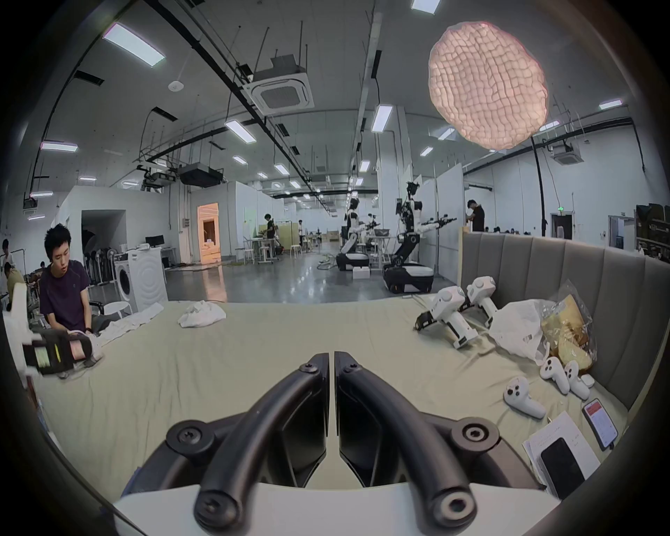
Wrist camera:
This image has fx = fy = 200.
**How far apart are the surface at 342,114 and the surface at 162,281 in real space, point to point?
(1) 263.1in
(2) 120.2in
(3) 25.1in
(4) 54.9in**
(1)

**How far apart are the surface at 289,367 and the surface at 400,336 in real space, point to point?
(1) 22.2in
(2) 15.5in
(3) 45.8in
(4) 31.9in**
(2)

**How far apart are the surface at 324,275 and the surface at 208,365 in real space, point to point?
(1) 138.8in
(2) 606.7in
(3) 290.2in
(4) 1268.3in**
(1)

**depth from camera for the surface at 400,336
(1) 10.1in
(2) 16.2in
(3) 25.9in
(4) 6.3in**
(3)

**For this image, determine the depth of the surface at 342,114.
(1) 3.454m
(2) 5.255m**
(2)

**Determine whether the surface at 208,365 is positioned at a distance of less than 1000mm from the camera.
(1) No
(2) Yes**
(2)

